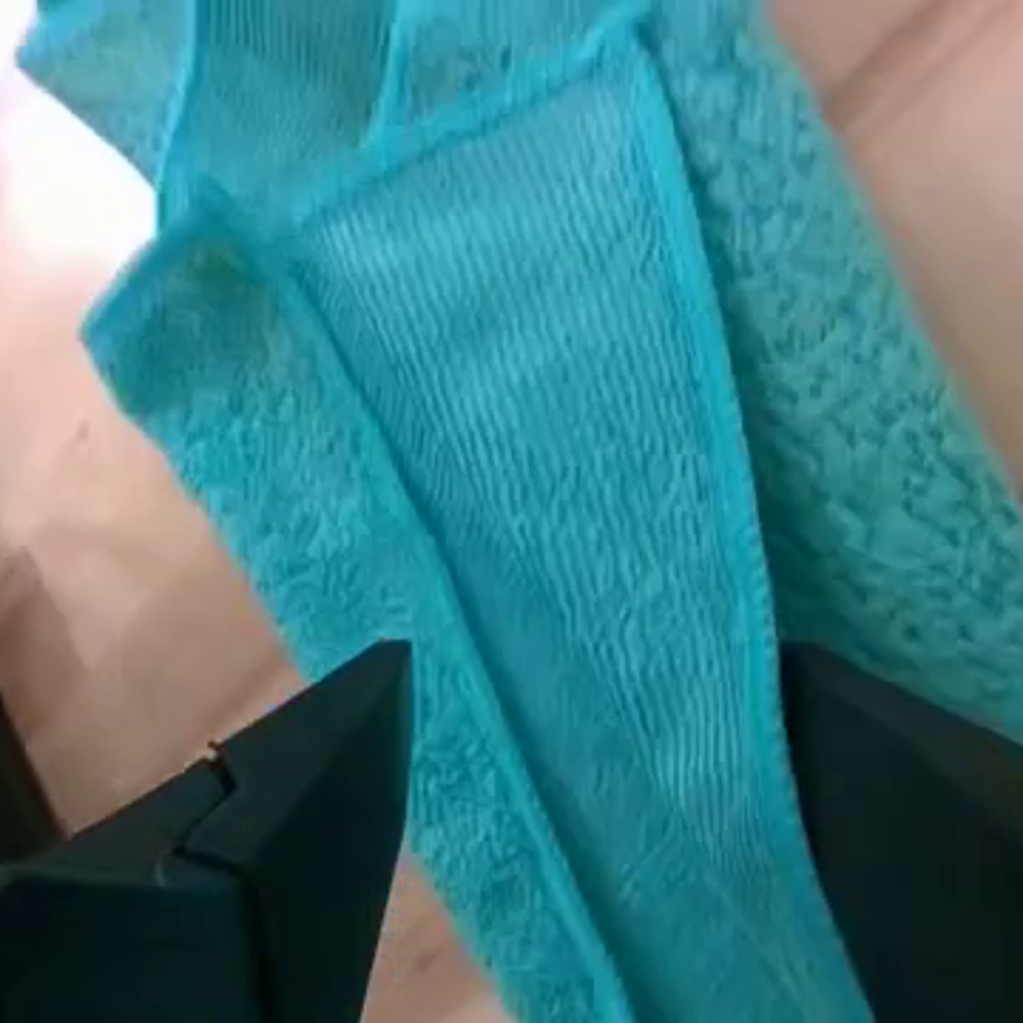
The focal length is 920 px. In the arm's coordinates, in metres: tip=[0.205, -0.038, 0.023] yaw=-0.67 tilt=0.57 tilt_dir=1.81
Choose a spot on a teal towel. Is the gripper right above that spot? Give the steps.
Teal towel: at (512, 353)
Going straight down, the gripper lands at: (649, 657)
Gap right in the image ≈ -0.020 m
Gap up in the image ≈ 0.043 m
Image right, in the arm's axes = (cos(yaw), sin(yaw)) = (cos(-0.67), sin(-0.67)) = (0.784, -0.621)
Image up, in the arm's axes = (-sin(yaw), cos(yaw)) = (0.621, 0.784)
Move = gap right · image right + gap up · image up = -0.020 · (0.784, -0.621) + 0.043 · (0.621, 0.784) = (0.011, 0.046) m
New position = tip + move = (0.205, -0.038) + (0.011, 0.046) = (0.216, 0.008) m
Length of the move = √(0.011² + 0.046²) = 0.047 m
Lined up (within 0.02 m)? 0.047 ≥ 0.02, so no
